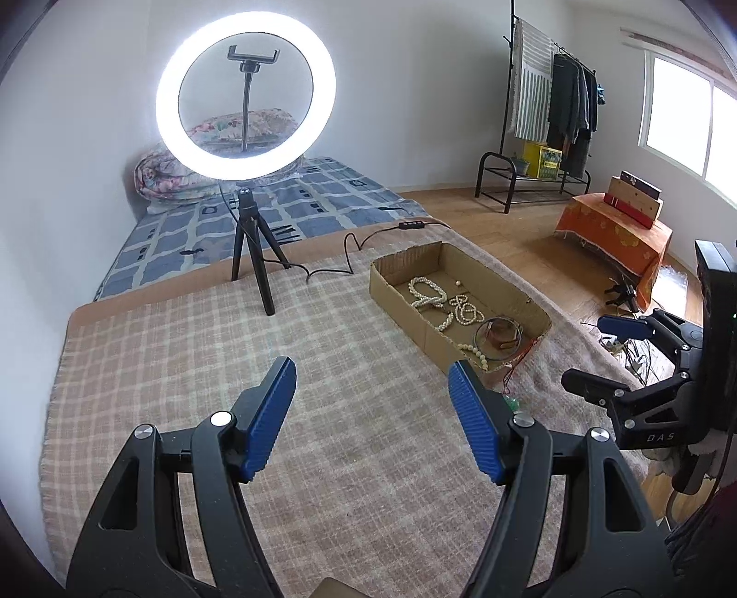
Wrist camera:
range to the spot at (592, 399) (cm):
13.3
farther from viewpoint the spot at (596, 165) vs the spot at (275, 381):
spot at (596, 165)
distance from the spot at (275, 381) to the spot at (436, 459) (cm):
24.8
